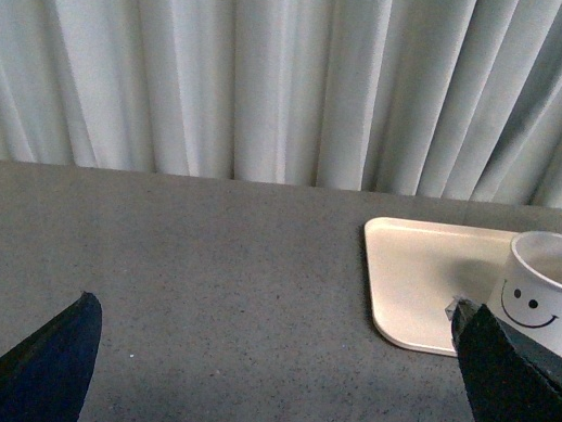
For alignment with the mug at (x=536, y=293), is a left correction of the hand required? no
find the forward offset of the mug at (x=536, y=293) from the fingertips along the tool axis 20.3 cm
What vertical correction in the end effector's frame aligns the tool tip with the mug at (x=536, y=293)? 16.5 cm down
